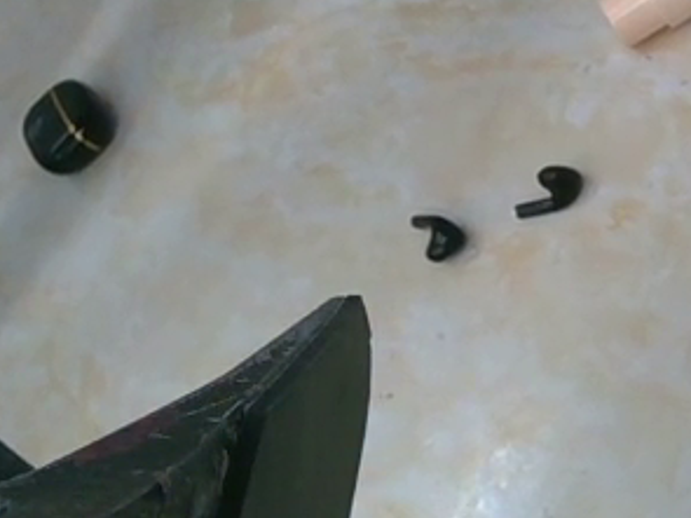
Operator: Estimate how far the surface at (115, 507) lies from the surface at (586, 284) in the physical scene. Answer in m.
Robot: around 0.328 m
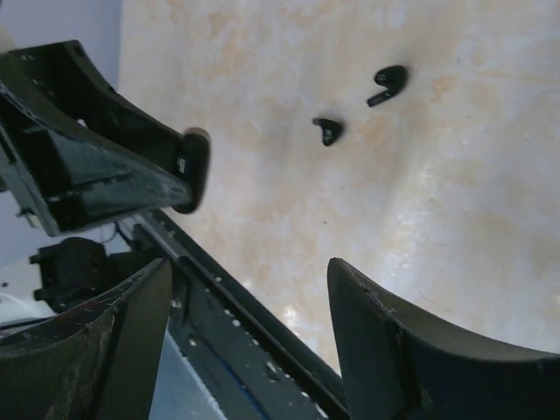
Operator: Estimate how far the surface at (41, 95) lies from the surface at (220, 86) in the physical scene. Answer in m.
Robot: around 0.213 m
